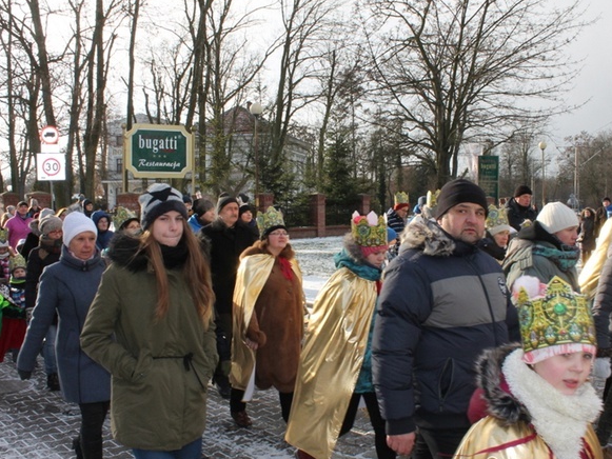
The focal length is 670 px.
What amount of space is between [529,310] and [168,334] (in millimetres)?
1706

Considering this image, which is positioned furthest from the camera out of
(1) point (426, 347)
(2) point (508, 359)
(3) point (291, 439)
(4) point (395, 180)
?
(4) point (395, 180)

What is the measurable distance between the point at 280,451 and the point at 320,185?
89.9 feet

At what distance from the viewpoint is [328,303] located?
4.70 m

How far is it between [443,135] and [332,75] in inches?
454

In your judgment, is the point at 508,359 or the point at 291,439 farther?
the point at 291,439

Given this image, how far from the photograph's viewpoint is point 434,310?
3082mm

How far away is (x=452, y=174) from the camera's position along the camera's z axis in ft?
82.9

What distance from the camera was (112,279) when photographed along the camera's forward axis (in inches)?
129

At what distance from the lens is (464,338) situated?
306 centimetres

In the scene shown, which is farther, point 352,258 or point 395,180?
point 395,180

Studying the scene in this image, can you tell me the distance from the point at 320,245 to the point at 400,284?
22486 mm

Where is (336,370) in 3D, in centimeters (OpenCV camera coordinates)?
(21, 95, 453)

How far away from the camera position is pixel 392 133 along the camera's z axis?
2454 centimetres

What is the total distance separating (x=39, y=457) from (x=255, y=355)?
1818 mm

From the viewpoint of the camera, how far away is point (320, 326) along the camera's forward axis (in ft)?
15.4

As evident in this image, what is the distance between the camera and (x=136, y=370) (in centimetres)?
316

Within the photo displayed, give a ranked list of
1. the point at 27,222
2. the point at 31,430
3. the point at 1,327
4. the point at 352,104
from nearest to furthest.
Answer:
the point at 31,430 < the point at 1,327 < the point at 27,222 < the point at 352,104

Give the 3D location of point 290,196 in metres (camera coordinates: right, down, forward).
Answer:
(-0.71, -1.51, 30.48)

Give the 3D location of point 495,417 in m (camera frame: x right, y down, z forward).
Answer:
(0.67, 0.67, 2.35)

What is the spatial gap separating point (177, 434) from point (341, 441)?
257 centimetres

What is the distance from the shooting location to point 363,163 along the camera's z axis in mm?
34438

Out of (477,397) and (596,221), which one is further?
(596,221)
